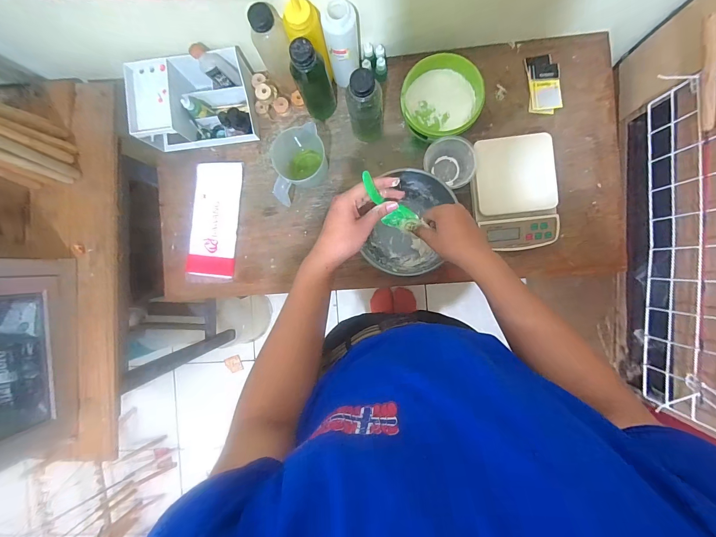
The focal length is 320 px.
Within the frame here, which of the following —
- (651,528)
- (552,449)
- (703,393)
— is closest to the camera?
(651,528)

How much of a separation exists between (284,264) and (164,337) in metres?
0.995

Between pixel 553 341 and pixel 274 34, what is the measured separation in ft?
2.133

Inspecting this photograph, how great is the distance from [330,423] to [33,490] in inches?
67.85

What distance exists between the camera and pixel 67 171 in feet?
2.121

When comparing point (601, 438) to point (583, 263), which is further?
point (583, 263)

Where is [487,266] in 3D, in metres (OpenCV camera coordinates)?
(0.186, -0.003, 0.466)

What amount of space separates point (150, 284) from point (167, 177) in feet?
1.715

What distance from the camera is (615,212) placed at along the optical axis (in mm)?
659

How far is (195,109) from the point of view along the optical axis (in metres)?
0.669

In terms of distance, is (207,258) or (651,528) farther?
(207,258)

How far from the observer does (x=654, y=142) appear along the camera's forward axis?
636 millimetres

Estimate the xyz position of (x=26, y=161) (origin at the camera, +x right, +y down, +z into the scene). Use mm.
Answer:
(-607, -196, 591)

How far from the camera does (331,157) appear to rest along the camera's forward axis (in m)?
0.701

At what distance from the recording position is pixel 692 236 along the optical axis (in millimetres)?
567

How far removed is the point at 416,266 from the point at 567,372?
0.322m

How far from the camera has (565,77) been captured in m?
0.660

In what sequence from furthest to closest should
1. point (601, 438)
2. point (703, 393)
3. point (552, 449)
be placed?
point (703, 393) → point (601, 438) → point (552, 449)

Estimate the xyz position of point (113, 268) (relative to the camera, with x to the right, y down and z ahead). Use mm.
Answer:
(-503, 0, 662)

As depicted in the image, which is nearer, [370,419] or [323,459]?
[323,459]

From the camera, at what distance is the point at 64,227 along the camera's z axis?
2.205 ft

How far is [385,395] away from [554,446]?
14.8cm

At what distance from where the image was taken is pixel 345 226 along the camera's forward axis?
17.82 inches
